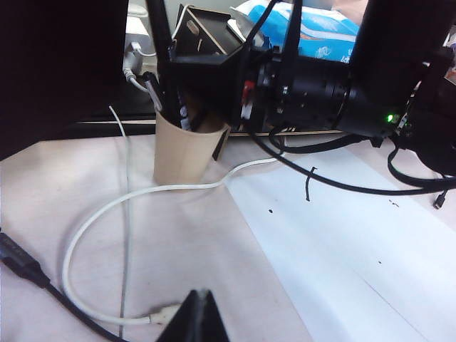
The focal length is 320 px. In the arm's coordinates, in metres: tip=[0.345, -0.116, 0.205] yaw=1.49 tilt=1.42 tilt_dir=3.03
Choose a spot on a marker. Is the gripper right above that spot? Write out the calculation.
Marker: at (153, 92)
Going straight down, the gripper lands: below the picture
Error right in the picture: about -0.055 m
Error up in the picture: about 0.217 m
Picture right, in the arm's axes = (cos(yaw), sin(yaw)) = (cos(1.49), sin(1.49)) = (0.081, 0.997)
Picture up, in the arm's axes = (-sin(yaw), cos(yaw)) = (-0.997, 0.081)
Move = error right * picture right + error up * picture up = -0.055 * (0.081, 0.997) + 0.217 * (-0.997, 0.081) = (-0.221, -0.037) m
Target = tip + move = (0.345, -0.116) + (-0.221, -0.037) = (0.124, -0.153) m
Distance to move = sqrt((-0.221)^2 + (-0.037)^2) = 0.224 m
Lined up (within 0.02 m)? 0.224 >= 0.02, so no
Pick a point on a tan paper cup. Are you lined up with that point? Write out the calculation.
Tan paper cup: at (187, 152)
Going straight down, the gripper lands: below the picture
Error right in the picture: about -0.014 m
Error up in the picture: about 0.214 m
Picture right, in the arm's axes = (cos(yaw), sin(yaw)) = (cos(1.49), sin(1.49)) = (0.081, 0.997)
Picture up, in the arm's axes = (-sin(yaw), cos(yaw)) = (-0.997, 0.081)
Move = error right * picture right + error up * picture up = -0.014 * (0.081, 0.997) + 0.214 * (-0.997, 0.081) = (-0.214, 0.003) m
Target = tip + move = (0.345, -0.116) + (-0.214, 0.003) = (0.131, -0.113) m
Distance to move = sqrt((-0.214)^2 + 0.003^2) = 0.214 m
Lined up (within 0.02 m)? 0.214 >= 0.02, so no
